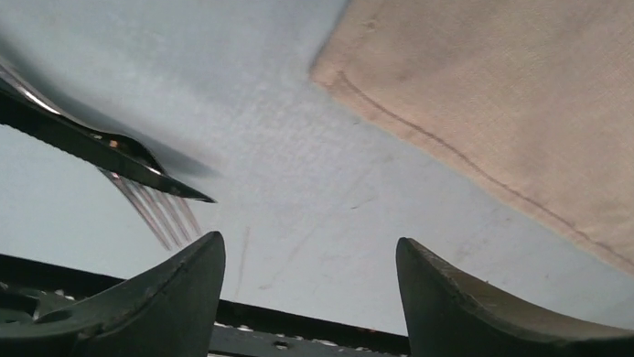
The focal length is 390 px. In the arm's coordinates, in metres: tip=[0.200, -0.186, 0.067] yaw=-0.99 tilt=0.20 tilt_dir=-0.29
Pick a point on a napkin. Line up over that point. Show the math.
Napkin: at (517, 98)
Spot straight below the gripper: (290, 154)
Offset right in the picture ≈ 0.110 m
Offset up in the picture ≈ 0.022 m
Picture right, in the arm's axes = (cos(yaw), sin(yaw)) = (cos(-0.99), sin(-0.99)) = (0.549, -0.836)
Picture up, in the arm's axes = (-sin(yaw), cos(yaw)) = (0.836, 0.549)
Move = offset right · picture right + offset up · picture up = 0.110 · (0.549, -0.836) + 0.022 · (0.836, 0.549) = (0.079, -0.080) m
Target = tip + move = (0.200, -0.186) + (0.079, -0.080) = (0.279, -0.266) m
Length of the move = √(0.079² + (-0.080)²) = 0.112 m
Lined up before the move (within 0.02 m)? 0.112 ≥ 0.02, so no
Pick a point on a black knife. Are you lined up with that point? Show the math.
Black knife: at (59, 135)
Spot straight below the gripper: (290, 154)
Offset right in the picture ≈ -0.094 m
Offset up in the picture ≈ 0.026 m
Picture right, in the arm's axes = (cos(yaw), sin(yaw)) = (cos(-0.99), sin(-0.99)) = (0.549, -0.836)
Picture up, in the arm's axes = (-sin(yaw), cos(yaw)) = (0.836, 0.549)
Move = offset right · picture right + offset up · picture up = -0.094 · (0.549, -0.836) + 0.026 · (0.836, 0.549) = (-0.030, 0.093) m
Target = tip + move = (0.200, -0.186) + (-0.030, 0.093) = (0.170, -0.093) m
Length of the move = √((-0.030)² + 0.093²) = 0.098 m
Lined up (within 0.02 m)? 0.098 ≥ 0.02, so no
